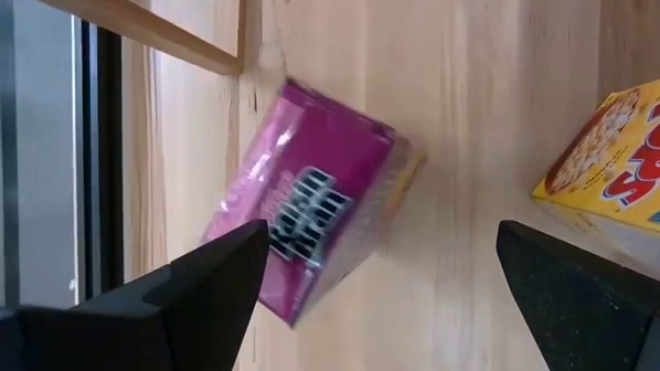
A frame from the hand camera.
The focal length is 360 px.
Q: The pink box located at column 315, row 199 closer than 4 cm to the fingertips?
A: Yes
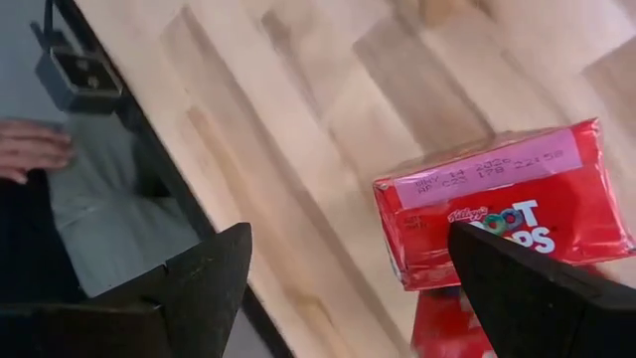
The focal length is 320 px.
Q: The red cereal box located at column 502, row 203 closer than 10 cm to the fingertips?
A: Yes
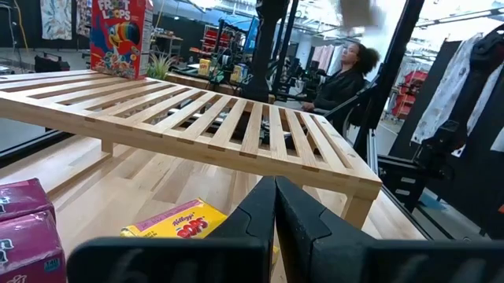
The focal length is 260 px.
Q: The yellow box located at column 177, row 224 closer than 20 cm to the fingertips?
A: Yes
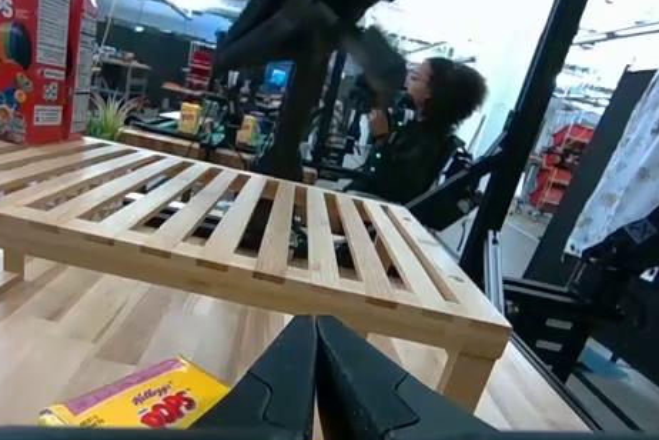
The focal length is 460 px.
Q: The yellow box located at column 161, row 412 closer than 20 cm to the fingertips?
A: Yes
